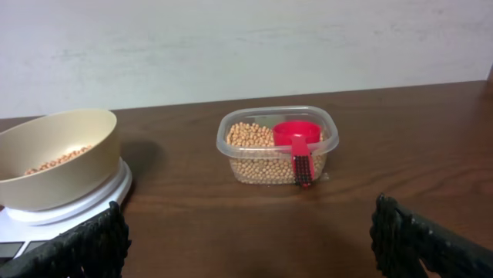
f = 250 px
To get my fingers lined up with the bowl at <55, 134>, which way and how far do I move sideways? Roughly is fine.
29 cm to the left
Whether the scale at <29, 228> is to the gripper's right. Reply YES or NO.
NO
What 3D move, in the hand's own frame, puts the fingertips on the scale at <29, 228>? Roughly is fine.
26 cm to the left, 15 cm down, 15 cm forward
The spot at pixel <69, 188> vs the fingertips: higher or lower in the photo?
Higher
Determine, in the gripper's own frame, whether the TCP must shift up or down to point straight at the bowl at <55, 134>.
Down
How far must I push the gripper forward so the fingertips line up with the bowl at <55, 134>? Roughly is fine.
Roughly 27 cm
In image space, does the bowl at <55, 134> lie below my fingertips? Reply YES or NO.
NO
